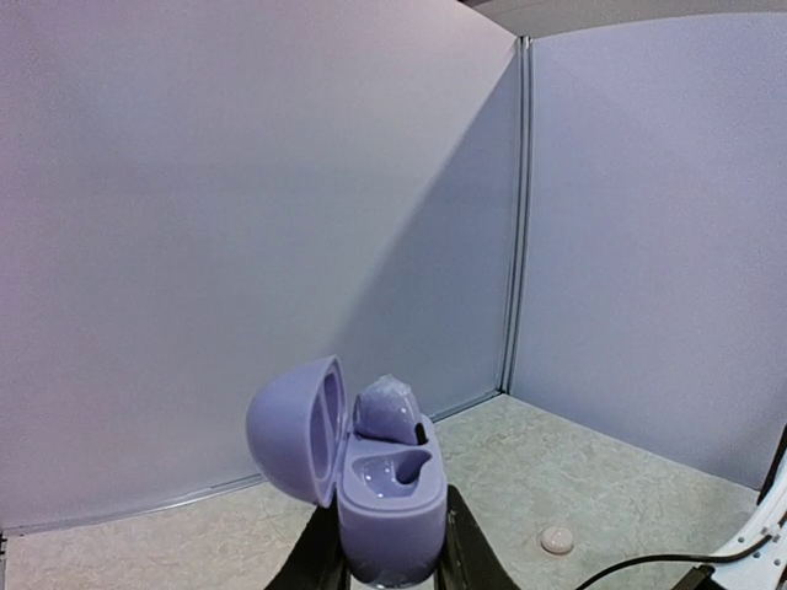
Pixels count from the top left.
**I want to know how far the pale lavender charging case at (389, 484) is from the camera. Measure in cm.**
It's about 7.3 cm away.

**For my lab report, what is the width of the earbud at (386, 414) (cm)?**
Approximately 1.4 cm.

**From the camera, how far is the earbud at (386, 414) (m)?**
Its depth is about 0.088 m.

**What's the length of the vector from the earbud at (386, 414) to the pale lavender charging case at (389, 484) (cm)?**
1.8 cm

